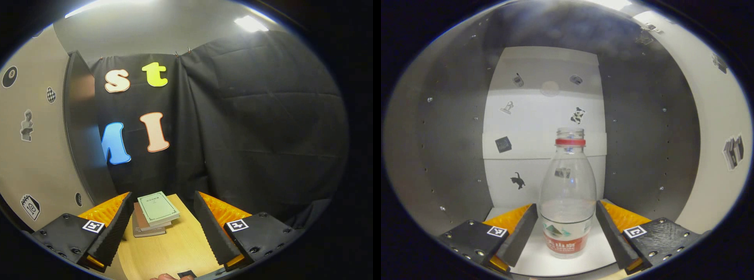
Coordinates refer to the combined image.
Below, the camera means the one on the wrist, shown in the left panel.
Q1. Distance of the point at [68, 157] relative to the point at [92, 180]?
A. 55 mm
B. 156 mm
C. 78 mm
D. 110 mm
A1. B

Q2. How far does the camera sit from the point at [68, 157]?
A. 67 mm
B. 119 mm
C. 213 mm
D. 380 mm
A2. C

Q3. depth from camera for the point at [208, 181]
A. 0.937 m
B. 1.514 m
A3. A

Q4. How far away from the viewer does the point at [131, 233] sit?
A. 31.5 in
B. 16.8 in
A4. B

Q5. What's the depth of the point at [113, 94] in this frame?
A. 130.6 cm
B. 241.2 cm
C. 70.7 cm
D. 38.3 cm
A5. C

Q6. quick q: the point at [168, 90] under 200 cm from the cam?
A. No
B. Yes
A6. B

